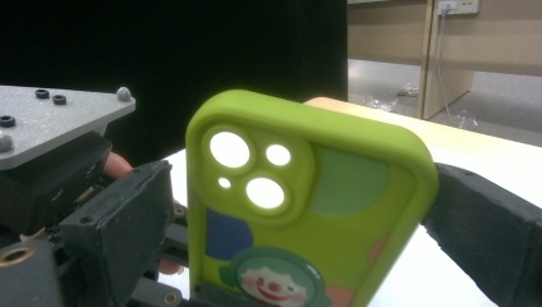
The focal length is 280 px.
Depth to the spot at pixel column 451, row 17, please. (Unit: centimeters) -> About 133.0 cm.
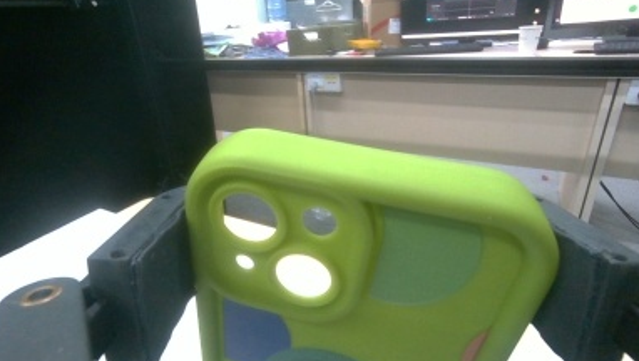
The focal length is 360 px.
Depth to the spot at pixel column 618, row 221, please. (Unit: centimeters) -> About 155.9 cm.
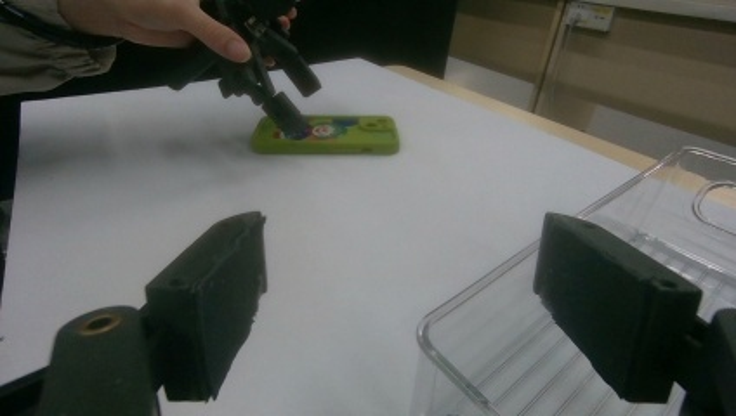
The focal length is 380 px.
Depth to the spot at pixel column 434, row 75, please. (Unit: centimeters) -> About 154.4 cm.
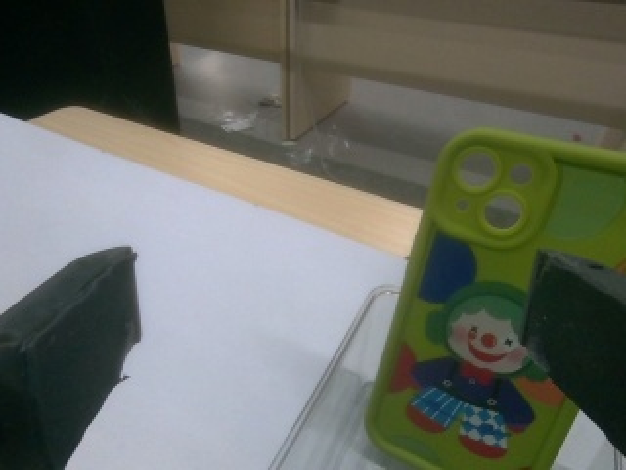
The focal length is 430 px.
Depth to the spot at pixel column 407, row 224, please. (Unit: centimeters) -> About 39.5 cm.
